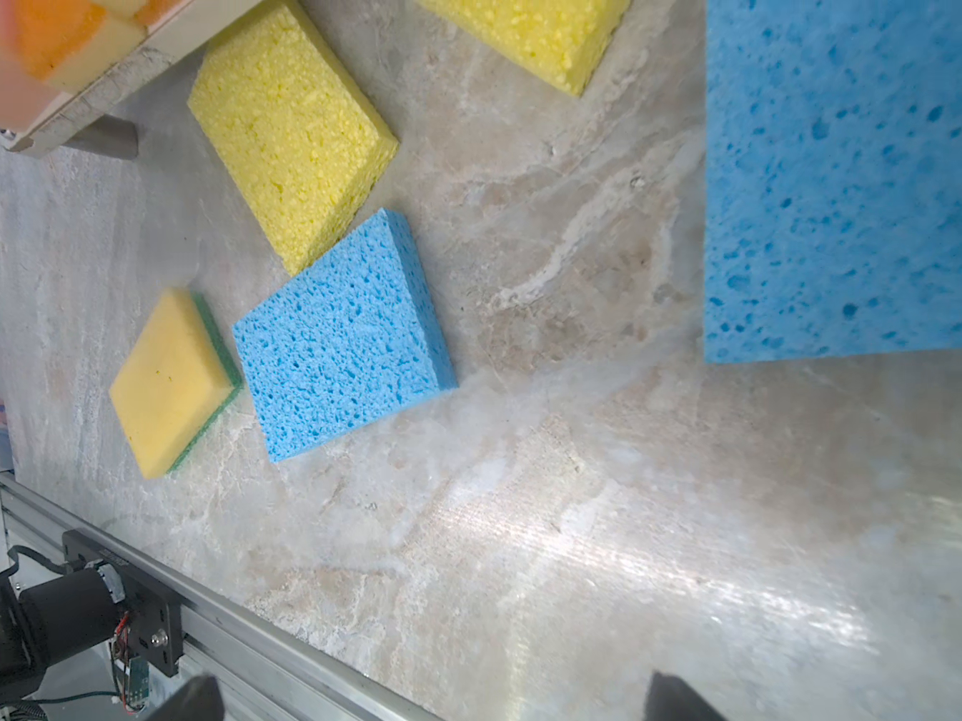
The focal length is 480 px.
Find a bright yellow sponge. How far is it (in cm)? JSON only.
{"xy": [177, 379], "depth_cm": 30.4}
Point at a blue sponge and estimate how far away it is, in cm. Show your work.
Position in the image: (339, 344)
Edges: (308, 268), (372, 420)
Size in the image = √((372 − 308)² + (420 − 268)²) = 165 px
Actual size ≈ 7.8 cm
Depth = focal length × actual size / size in the image = 480 × 7.8 / 165 = 22.7 cm
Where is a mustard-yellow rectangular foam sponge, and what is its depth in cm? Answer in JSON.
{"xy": [306, 144], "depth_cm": 22.4}
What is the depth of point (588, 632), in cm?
19.8
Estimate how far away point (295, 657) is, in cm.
30.9
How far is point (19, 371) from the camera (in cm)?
50.4
